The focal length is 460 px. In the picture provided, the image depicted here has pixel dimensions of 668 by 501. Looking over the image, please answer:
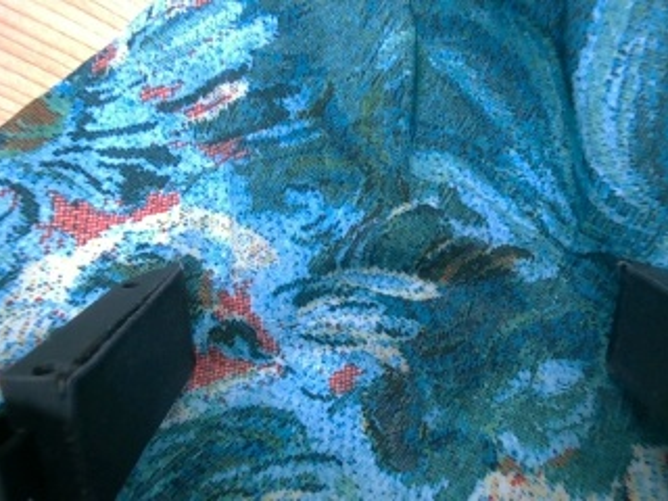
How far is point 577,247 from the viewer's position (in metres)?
0.098

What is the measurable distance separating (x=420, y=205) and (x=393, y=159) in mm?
12

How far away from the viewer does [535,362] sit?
9.7cm

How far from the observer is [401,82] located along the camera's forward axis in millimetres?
99

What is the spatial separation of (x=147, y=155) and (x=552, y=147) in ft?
0.294

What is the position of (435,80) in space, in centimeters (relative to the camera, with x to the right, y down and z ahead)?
(2.3, -3.8, 10.1)

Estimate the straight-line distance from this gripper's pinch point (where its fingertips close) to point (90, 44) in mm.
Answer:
112

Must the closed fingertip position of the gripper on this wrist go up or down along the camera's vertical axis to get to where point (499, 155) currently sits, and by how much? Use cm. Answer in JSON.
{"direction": "up", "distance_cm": 2.8}

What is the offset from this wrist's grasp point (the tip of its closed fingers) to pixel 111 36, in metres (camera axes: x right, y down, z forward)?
(-0.080, -0.071, 0.026)

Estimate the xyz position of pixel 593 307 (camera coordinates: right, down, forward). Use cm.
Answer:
(5.1, 1.1, 8.7)

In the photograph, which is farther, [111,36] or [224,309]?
[111,36]

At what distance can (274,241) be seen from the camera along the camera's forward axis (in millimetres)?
98

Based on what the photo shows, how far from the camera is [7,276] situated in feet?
0.305

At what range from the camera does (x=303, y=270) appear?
9.7 centimetres

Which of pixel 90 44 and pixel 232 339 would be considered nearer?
pixel 232 339

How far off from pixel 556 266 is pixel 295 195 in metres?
0.060

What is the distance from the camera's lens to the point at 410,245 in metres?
0.097

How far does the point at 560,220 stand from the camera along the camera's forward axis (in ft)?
0.324

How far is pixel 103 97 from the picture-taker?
0.102 m

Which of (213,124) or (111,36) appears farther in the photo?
(111,36)

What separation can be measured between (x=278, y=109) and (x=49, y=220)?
54 mm

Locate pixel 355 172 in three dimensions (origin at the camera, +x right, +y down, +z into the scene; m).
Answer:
(0.005, -0.017, 0.100)

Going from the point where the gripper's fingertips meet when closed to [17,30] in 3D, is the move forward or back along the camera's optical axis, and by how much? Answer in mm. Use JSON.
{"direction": "forward", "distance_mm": 28}

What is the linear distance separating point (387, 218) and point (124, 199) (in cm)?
5.7

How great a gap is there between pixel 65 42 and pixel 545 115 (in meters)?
0.137
